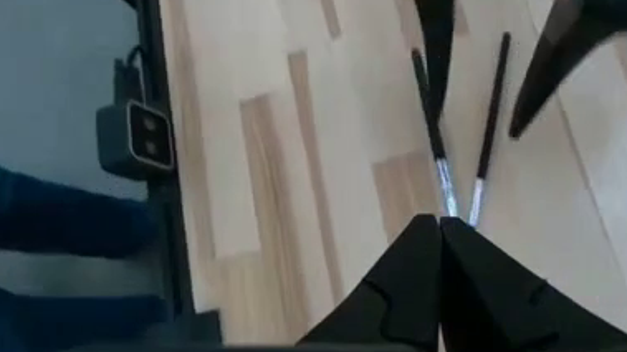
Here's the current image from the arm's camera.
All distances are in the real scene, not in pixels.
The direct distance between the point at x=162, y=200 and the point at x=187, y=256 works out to 4.7 cm.
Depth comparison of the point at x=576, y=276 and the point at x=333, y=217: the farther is the point at x=333, y=217.
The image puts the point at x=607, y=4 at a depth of 19.6 cm.
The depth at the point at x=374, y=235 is 35.7 cm.
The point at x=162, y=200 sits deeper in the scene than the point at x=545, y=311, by 35.0 cm.
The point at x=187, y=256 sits 40.0 cm from the camera.
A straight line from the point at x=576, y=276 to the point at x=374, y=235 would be 12.9 cm long.
